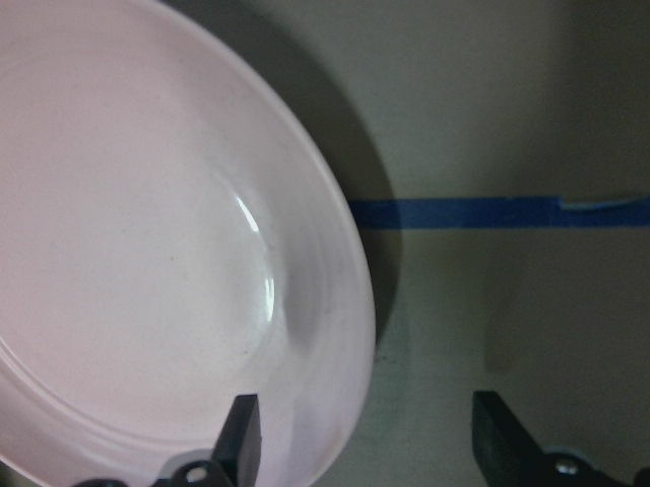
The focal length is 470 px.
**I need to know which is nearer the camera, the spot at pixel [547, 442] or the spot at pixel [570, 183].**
The spot at pixel [570, 183].

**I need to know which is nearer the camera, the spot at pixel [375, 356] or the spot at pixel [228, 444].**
The spot at pixel [228, 444].

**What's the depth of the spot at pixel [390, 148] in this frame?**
14.6 cm.

